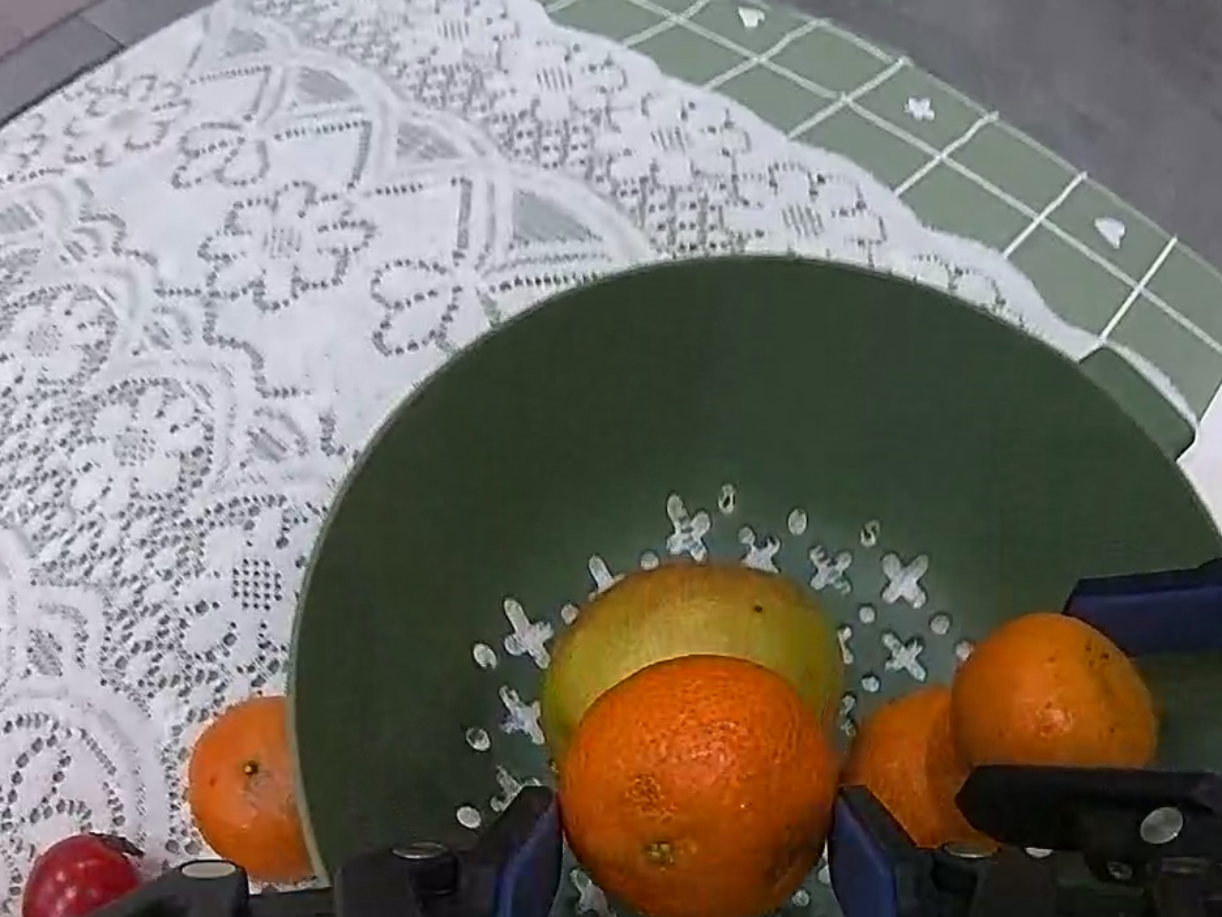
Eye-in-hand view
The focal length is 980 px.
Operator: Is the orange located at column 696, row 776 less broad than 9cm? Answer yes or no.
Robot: Yes.
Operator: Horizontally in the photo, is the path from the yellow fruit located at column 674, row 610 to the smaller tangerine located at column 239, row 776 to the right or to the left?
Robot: Left.
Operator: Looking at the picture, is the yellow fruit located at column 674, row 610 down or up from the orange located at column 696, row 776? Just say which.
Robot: Up.
